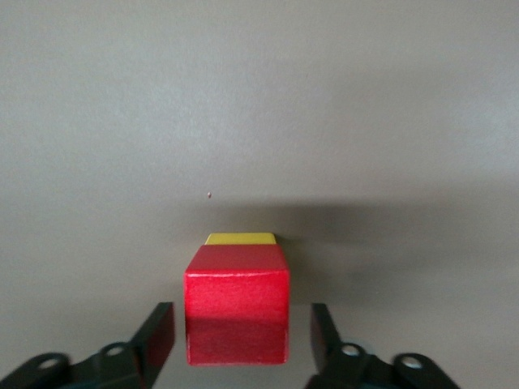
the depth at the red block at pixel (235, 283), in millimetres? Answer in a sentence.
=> From the lens, the red block at pixel (235, 283) is about 137 mm away.
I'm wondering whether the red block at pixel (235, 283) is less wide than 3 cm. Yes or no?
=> No.
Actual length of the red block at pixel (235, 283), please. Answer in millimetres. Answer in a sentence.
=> The estimated length of the red block at pixel (235, 283) is 65 mm.
